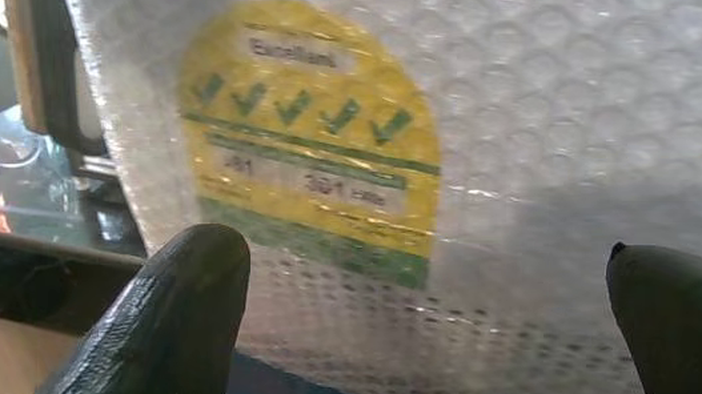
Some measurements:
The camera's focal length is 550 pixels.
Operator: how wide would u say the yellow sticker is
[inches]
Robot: 3.1 inches
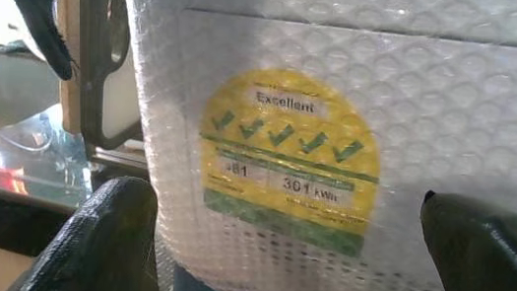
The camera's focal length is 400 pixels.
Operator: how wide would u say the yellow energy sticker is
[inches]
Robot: 3.1 inches
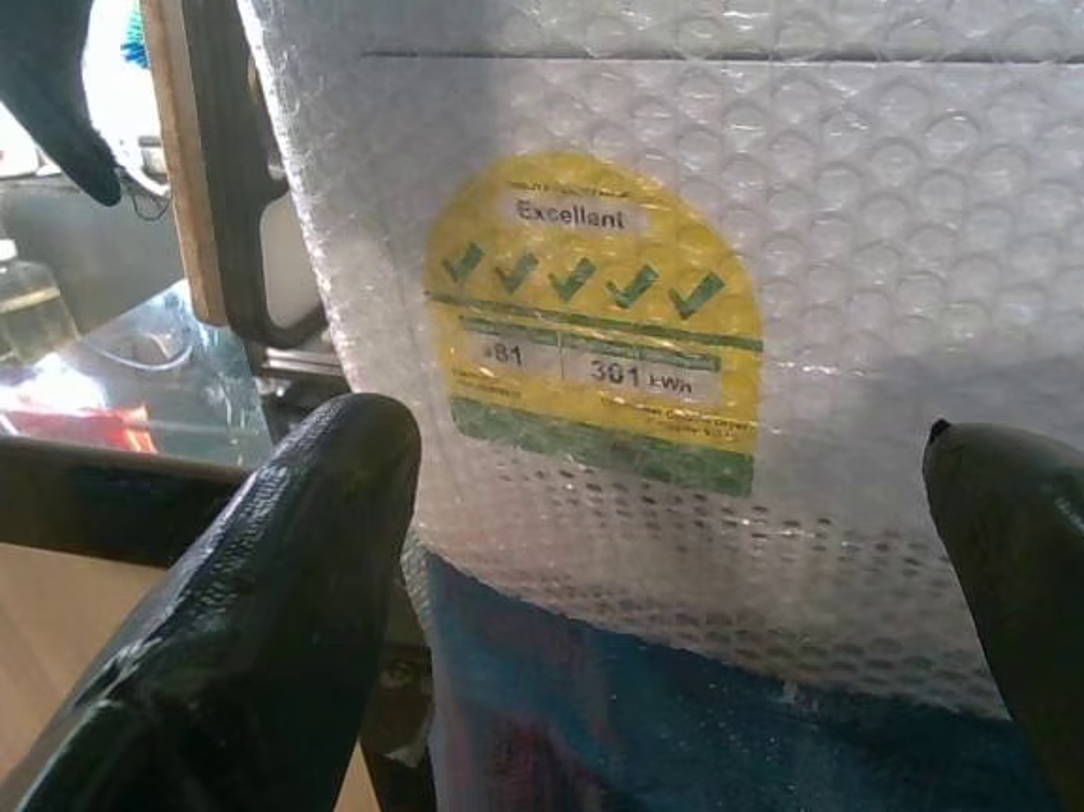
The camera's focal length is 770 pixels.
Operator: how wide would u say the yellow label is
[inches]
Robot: 3.2 inches
